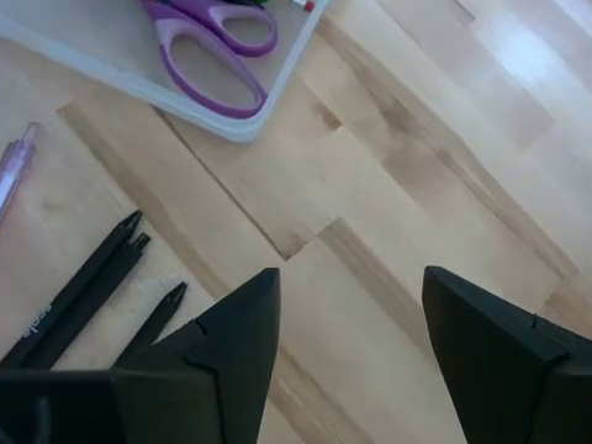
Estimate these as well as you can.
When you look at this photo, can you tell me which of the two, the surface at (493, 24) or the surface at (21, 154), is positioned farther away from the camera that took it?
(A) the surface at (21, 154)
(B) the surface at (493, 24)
(B) the surface at (493, 24)
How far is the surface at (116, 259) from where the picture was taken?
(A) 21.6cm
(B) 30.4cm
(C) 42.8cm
(A) 21.6cm
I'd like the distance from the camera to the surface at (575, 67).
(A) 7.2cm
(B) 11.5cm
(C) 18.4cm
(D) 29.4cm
(D) 29.4cm
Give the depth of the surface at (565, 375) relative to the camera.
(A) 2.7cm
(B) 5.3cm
(B) 5.3cm
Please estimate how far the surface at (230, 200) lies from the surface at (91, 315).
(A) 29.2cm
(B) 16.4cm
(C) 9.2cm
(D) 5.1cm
(C) 9.2cm
